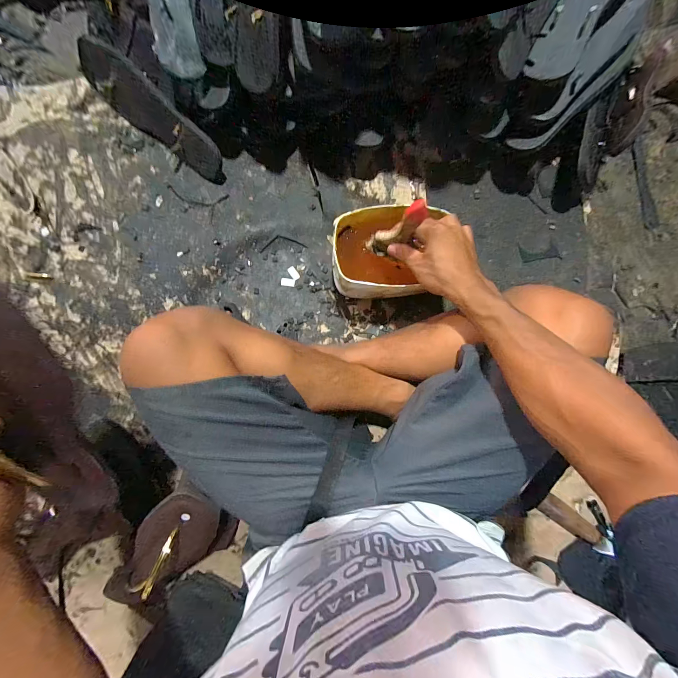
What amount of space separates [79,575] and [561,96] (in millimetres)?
1066

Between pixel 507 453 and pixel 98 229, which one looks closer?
pixel 507 453

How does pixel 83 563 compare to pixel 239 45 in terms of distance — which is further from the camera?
pixel 83 563

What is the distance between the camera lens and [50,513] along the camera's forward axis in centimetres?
40.6

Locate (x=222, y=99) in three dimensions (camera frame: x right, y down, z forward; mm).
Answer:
(-183, -376, 482)

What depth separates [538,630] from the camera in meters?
0.175

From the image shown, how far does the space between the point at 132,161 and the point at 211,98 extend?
0.612 feet

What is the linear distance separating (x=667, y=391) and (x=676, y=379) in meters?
0.031

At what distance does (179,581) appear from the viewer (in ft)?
1.690

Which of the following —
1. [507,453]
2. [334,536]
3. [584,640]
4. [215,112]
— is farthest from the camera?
[215,112]

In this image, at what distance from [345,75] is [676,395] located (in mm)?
827

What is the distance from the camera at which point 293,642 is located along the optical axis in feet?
0.660

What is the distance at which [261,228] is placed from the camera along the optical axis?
55.1 cm

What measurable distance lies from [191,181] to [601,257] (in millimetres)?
770

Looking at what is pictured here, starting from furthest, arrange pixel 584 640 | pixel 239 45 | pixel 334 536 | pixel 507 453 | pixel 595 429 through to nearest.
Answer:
1. pixel 239 45
2. pixel 507 453
3. pixel 334 536
4. pixel 595 429
5. pixel 584 640

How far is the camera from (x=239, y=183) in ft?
1.824

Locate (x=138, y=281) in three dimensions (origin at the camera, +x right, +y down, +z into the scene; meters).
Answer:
(-0.348, -0.100, 0.531)

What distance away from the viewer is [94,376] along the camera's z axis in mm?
518

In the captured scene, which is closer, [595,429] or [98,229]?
[595,429]

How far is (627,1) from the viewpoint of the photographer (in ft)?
1.351

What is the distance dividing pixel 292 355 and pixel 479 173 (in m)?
0.495

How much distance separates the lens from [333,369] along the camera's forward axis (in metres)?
0.434

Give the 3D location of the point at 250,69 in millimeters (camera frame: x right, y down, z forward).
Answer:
(-130, -399, 453)
